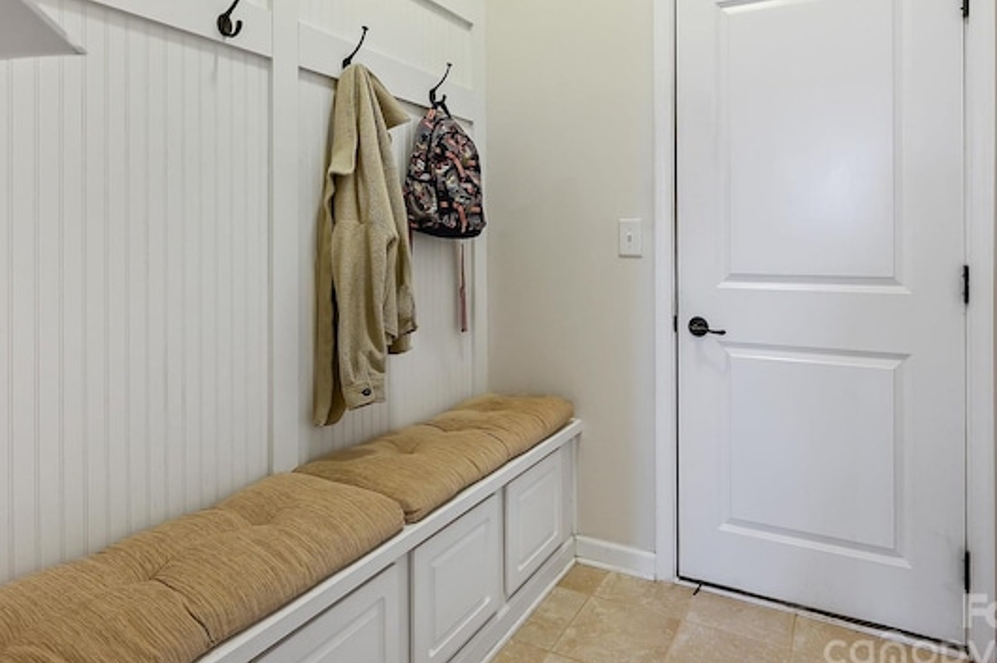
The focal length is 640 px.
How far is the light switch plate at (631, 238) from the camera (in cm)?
217.7
